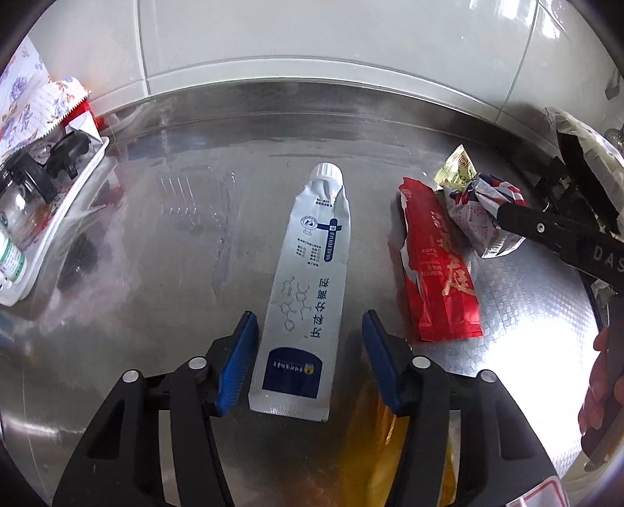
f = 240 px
(1) Hey, how wide's the flat white tube?
1. 3.9 cm 2. 2.0 cm
Solution: 1.
(2) Tell me which of the pale yellow packet and the flat white tube sits nearer to the lens.
1. the flat white tube 2. the pale yellow packet
Solution: 1.
(3) Who is nearer to the camera, the red wrapper at pixel column 438, row 268 or the orange wrapper at pixel column 374, row 452?
1. the red wrapper 2. the orange wrapper
Solution: 2.
